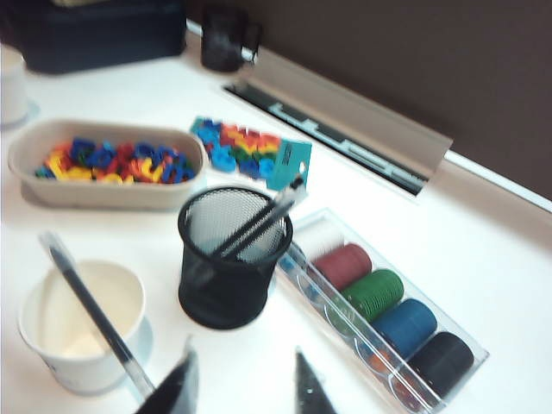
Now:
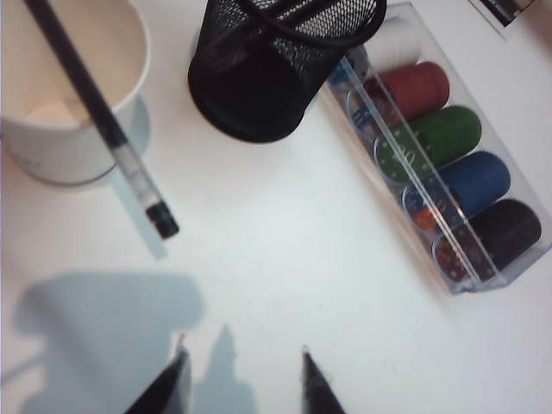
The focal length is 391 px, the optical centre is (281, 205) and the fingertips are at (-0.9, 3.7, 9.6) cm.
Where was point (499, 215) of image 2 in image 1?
[433, 348]
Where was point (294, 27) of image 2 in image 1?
[236, 255]
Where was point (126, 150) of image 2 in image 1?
[133, 363]
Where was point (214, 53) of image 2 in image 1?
[193, 274]
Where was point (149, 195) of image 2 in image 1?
[147, 389]
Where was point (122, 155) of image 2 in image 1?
[130, 367]
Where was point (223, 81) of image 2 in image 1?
[201, 292]
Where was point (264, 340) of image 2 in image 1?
out of view
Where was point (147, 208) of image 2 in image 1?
[146, 398]
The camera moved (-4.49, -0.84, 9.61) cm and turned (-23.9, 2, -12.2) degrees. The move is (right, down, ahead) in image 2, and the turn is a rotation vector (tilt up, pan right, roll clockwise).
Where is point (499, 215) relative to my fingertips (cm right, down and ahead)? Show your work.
Match in image 1: (433, 348)
Lens distortion: small
With the camera's turn undone = (433, 348) rotated by (23.9, -2, 12.2) degrees = (393, 204)
Parallax in x = 393 - 499 = -106 px
Pixels from centre = 393 - 281 = 112 px
Depth = (focal length · move right - pixels from centre · move ahead) / parallax = (391 · (-4.49) - 112 · 9.61) / (-106) = (-1755.59 - 1076.32) / (-106) = -2831.91 / (-106) = 26.7 cm
Right of the camera = (x - centre x) · depth / focal length = (499 - 281) · 26.7 / 391 = 14.9 cm
Down from the camera = (y - centre y) · depth / focal length = (215 - 205) · 26.7 / 391 = 0.7 cm
Offset = (right, down, depth) - fingertips = (14.9, 0.7, 26.7) - (-0.9, 3.7, 9.6) = (15.8, -3.0, 17.1) cm
Would the fingertips close on that exact spot? no
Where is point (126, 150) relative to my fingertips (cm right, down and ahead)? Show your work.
Match in image 1: (133, 363)
Lens distortion: small, but the point shifts too little to triangulate reliably
Depth ≈ 13.3 cm
Right of the camera = (x - centre x) · depth / focal length = (126 - 281) · 13.3 / 391 = -5.3 cm
Down from the camera = (y - centre y) · depth / focal length = (150 - 205) · 13.3 / 391 = -1.9 cm
Offset = (right, down, depth) - fingertips = (-5.3, -1.9, 13.3) - (-0.9, 3.7, 9.6) = (-4.4, -5.6, 3.7) cm
Would the fingertips close on that exact spot? no
